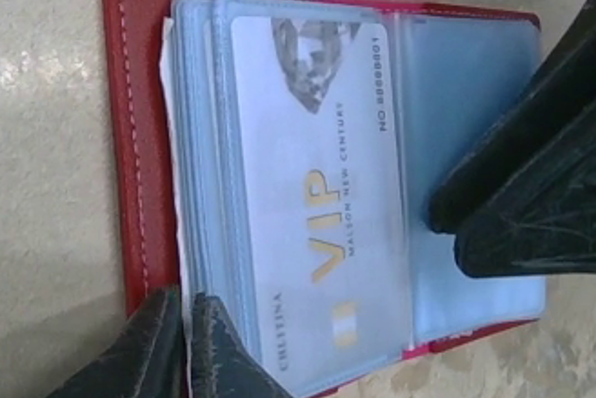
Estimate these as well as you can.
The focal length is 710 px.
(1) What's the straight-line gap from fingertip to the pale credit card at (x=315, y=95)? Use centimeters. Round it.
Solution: 6 cm
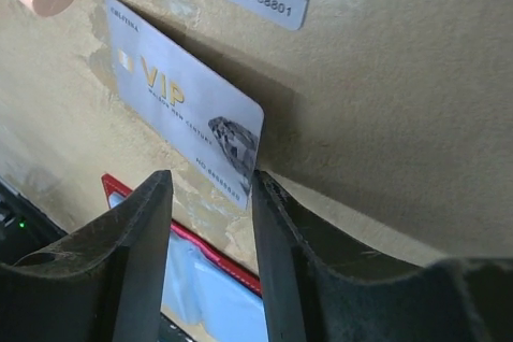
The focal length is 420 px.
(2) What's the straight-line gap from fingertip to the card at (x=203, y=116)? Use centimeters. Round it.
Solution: 2 cm
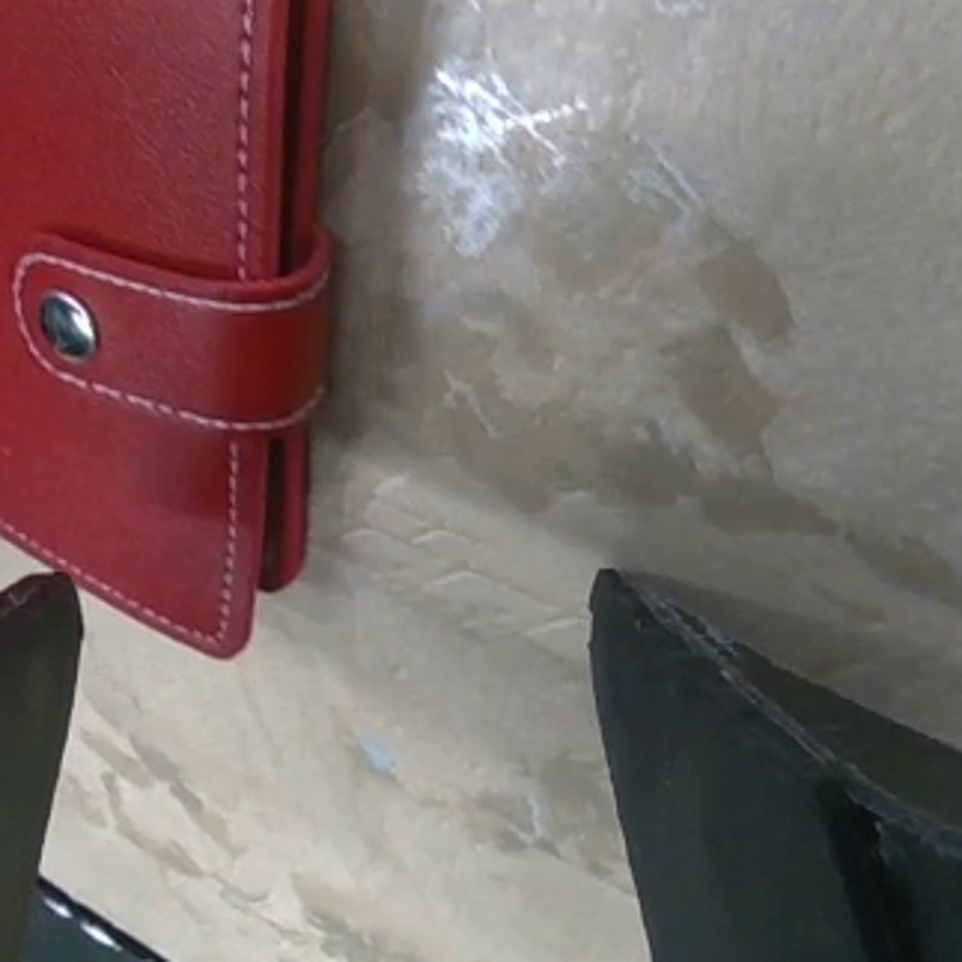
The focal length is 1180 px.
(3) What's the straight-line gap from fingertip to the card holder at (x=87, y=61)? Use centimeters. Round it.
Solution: 7 cm
